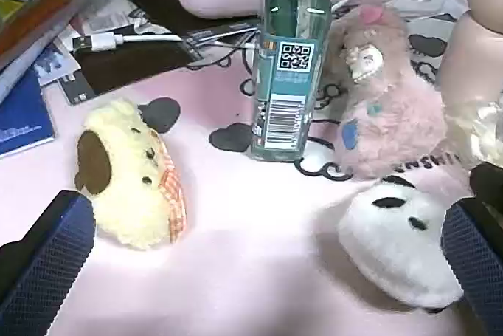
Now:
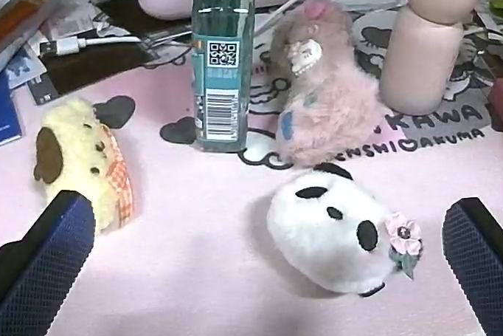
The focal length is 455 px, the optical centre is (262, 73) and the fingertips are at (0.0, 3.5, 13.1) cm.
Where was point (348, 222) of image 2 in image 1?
[431, 232]
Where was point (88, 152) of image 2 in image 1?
[139, 159]
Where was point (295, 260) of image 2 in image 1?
[374, 273]
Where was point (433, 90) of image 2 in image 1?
[490, 101]
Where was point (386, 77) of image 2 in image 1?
[444, 86]
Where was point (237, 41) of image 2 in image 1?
[312, 44]
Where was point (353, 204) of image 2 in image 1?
[434, 215]
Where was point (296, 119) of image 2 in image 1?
[362, 128]
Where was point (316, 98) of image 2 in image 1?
[381, 107]
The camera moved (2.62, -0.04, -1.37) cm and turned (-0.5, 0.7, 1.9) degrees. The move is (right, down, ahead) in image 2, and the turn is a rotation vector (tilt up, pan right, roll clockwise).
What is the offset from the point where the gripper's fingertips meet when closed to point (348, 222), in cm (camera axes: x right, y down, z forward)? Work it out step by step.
In image 1: (431, 232)
Lens distortion: too large to triangulate
Depth: about 16.5 cm
Right of the camera: about 3.3 cm
Down from the camera: about 5.7 cm
Offset = (right, down, depth) - fingertips = (3.3, 5.7, 16.5) - (0.0, 3.5, 13.1) = (3.3, 2.2, 3.4) cm
Would the fingertips close on that exact spot? no
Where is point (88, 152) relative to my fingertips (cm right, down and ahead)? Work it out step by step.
In image 1: (139, 159)
Lens distortion: too large to triangulate
Depth: about 18.7 cm
Right of the camera: about -7.6 cm
Down from the camera: about 3.5 cm
Offset = (right, down, depth) - fingertips = (-7.6, 3.5, 18.7) - (0.0, 3.5, 13.1) = (-7.6, 0.0, 5.6) cm
Would the fingertips close on that exact spot? no
